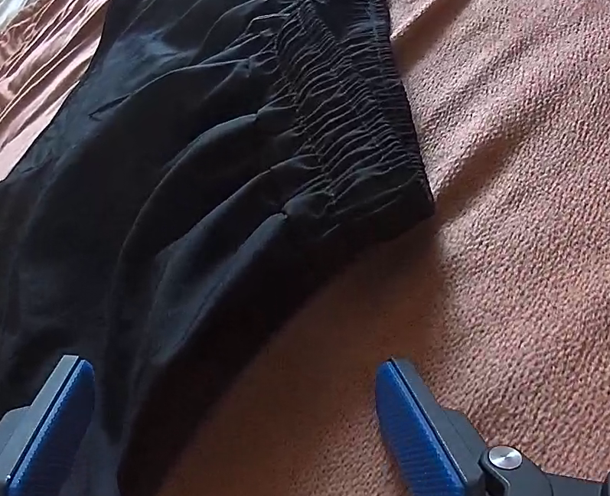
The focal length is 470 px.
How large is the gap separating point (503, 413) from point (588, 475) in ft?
0.10

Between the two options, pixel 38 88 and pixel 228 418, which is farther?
pixel 38 88

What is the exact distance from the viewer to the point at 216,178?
0.19 metres

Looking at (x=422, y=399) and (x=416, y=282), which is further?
(x=416, y=282)

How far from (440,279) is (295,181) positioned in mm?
60

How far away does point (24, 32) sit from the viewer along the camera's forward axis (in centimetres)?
72.2

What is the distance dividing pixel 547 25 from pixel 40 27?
2.635ft

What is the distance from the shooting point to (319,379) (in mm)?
153

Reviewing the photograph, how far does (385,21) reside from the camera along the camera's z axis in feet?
0.66

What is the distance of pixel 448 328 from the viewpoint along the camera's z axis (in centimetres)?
13.9

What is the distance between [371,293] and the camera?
0.519ft

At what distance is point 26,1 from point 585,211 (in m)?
1.02

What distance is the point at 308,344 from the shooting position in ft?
0.53

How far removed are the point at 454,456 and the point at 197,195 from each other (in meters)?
0.14

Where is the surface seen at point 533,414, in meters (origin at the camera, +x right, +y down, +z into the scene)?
(0.061, 0.043, 0.112)

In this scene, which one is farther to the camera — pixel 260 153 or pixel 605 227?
pixel 260 153

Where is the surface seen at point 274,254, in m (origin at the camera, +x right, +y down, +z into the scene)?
(-0.010, 0.002, 0.156)

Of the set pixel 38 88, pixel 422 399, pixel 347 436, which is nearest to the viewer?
pixel 422 399

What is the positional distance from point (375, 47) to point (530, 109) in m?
0.07

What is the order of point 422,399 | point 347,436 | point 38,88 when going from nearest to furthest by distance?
point 422,399 → point 347,436 → point 38,88

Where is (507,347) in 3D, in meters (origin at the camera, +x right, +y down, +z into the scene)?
(0.057, 0.027, 0.125)

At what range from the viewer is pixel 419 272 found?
15.3 cm

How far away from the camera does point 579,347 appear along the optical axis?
113mm
